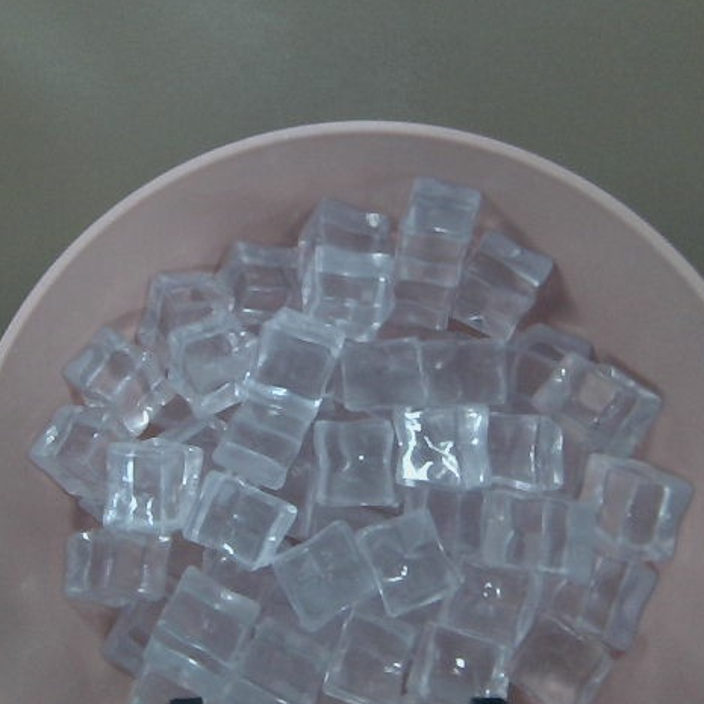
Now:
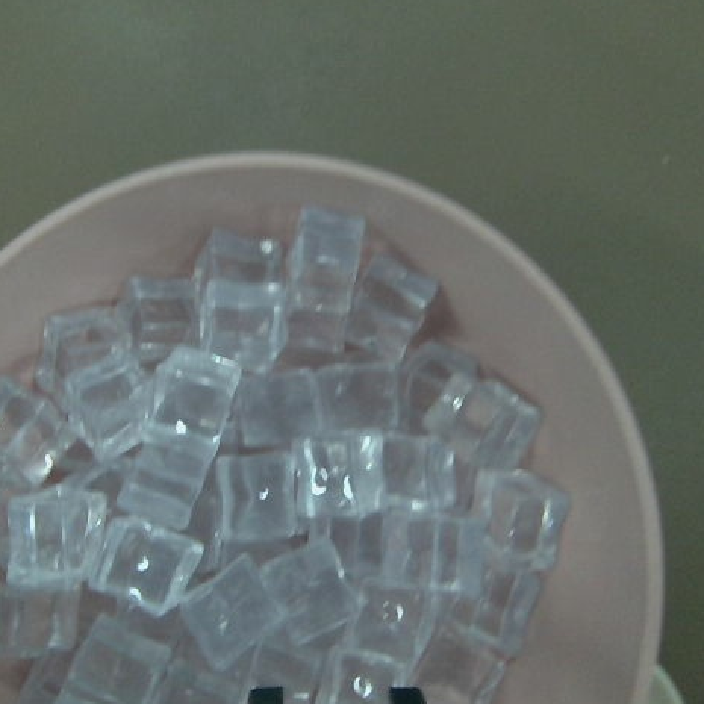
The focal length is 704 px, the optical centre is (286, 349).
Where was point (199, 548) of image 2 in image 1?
[293, 510]
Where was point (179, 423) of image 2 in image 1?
[278, 386]
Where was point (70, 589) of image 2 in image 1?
[161, 541]
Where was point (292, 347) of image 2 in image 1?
[394, 321]
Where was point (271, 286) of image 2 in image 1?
[378, 257]
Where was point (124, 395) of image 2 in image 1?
[225, 355]
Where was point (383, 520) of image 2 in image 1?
[485, 498]
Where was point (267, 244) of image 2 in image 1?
[374, 217]
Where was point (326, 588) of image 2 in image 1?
[423, 560]
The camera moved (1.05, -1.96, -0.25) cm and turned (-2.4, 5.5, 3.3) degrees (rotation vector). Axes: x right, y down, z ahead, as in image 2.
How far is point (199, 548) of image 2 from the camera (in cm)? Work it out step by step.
Same point in image 1: (293, 510)
Lens distortion: small
Corrected for the turn = (293, 510) rotated by (2.4, -5.5, -3.3) degrees = (234, 481)
Parallax in y = 481 - 548 = -67 px
Pixels from centre = 481 - 349 = 132 px
Depth = (focal length * move down - pixels from centre * move ahead) / parallax = (704 * (-1.96) - 132 * (-0.25)) / (-67) = (-1379.84 - (-33)) / (-67) = -1346.84 / (-67) = 20.1 cm
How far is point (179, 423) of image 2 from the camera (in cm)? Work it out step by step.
Same point in image 1: (278, 386)
Lens distortion: small
Corrected for the turn = (278, 386) rotated by (2.4, -5.5, -3.3) degrees = (212, 359)
Parallax in y = 359 - 423 = -64 px
Pixels from centre = 359 - 349 = 10 px
Depth = (focal length * move down - pixels from centre * move ahead) / parallax = (704 * (-1.96) - 10 * (-0.25)) / (-64) = (-1379.84 - (-2.5)) / (-64) = -1377.34 / (-64) = 21.5 cm
